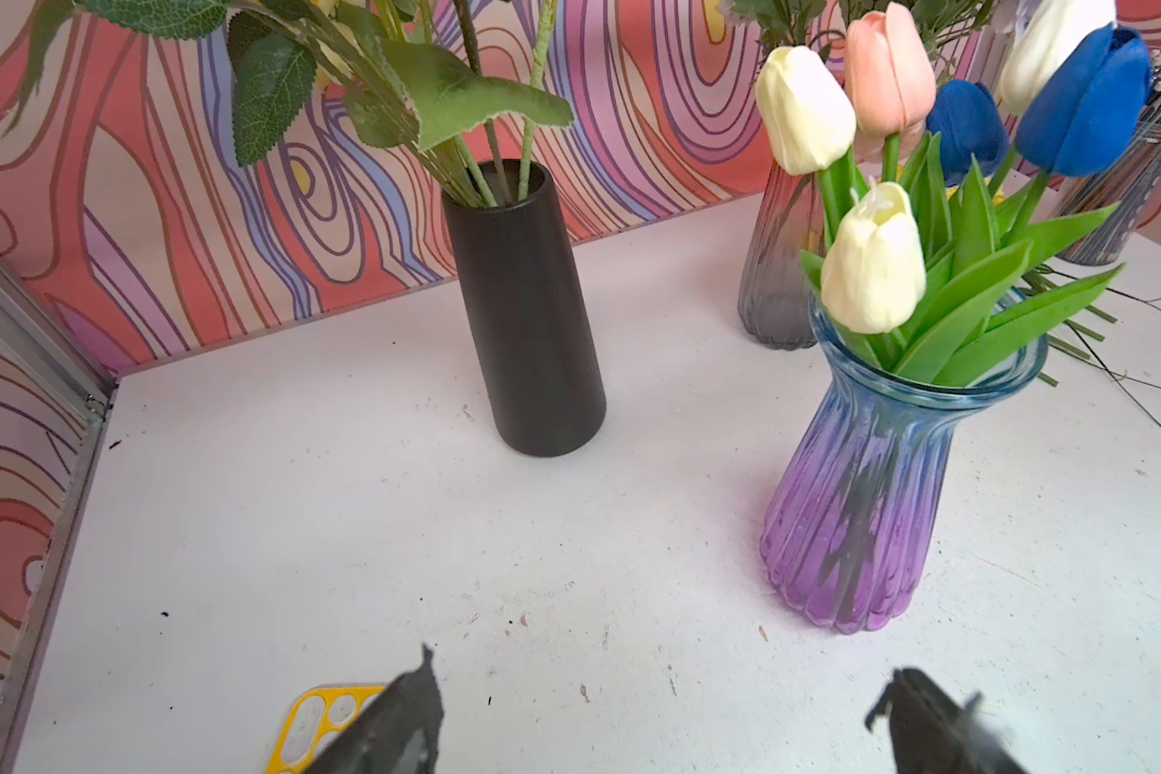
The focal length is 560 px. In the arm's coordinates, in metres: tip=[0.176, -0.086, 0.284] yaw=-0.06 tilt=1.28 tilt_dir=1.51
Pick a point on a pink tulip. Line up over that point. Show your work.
Pink tulip: pixel (884, 58)
Where the gripper would land: below the image
Offset right in the image: about 0.089 m
Offset up in the image: about 0.205 m
Image right, in the arm's axes = (cos(yaw), sin(yaw)) = (cos(-0.06), sin(-0.06)) = (0.998, -0.060)
Image up, in the arm's axes = (-sin(yaw), cos(yaw)) = (0.060, 0.998)
Move = offset right * image right + offset up * image up = 0.089 * (0.998, -0.060) + 0.205 * (0.060, 0.998) = (0.101, 0.199) m
Goal = tip + move = (0.176, -0.086) + (0.101, 0.199) = (0.277, 0.113) m
Length of the move = sqrt(0.101^2 + 0.199^2) = 0.223 m
Lined up already (within 0.02 m)? 0.223 >= 0.02, so no
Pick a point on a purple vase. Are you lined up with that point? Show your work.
Purple vase: pixel (846, 540)
Where the gripper would land: below the image
Offset right in the image: about 0.106 m
Offset up in the image: about 0.139 m
Image right, in the arm's axes = (cos(yaw), sin(yaw)) = (cos(-0.06), sin(-0.06)) = (0.998, -0.060)
Image up, in the arm's axes = (-sin(yaw), cos(yaw)) = (0.060, 0.998)
Move = offset right * image right + offset up * image up = 0.106 * (0.998, -0.060) + 0.139 * (0.060, 0.998) = (0.114, 0.132) m
Goal = tip + move = (0.176, -0.086) + (0.114, 0.132) = (0.290, 0.046) m
Length of the move = sqrt(0.114^2 + 0.132^2) = 0.174 m
Lined up (within 0.02 m)? 0.174 >= 0.02, so no
